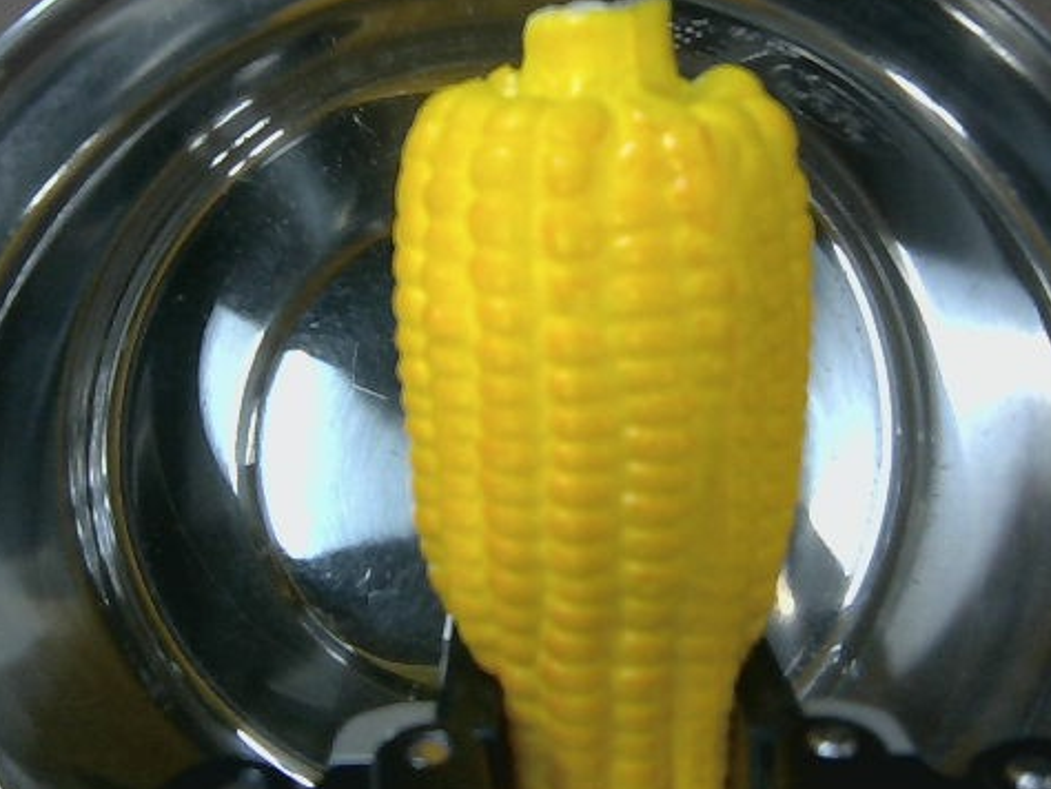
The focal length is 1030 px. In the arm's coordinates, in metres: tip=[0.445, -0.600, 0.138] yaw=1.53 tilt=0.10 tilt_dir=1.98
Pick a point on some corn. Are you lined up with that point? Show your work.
Corn: pixel (604, 209)
Spot straight below the gripper: (600, 659)
Offset right in the picture ≈ -0.004 m
Offset up in the picture ≈ 0.069 m
Picture right, in the arm's axes = (cos(yaw), sin(yaw)) = (cos(1.53), sin(1.53)) = (0.041, 0.999)
Picture up, in the arm's axes = (-sin(yaw), cos(yaw)) = (-0.999, 0.041)
Move = offset right × picture right + offset up × picture up = -0.004 × (0.041, 0.999) + 0.069 × (-0.999, 0.041) = (-0.069, -0.001) m
Goal = tip + move = (0.445, -0.600) + (-0.069, -0.001) = (0.376, -0.601) m
Length of the move = √((-0.069)² + (-0.001)²) = 0.069 m
Lined up (within 0.02 m)? 0.069 ≥ 0.02, so no
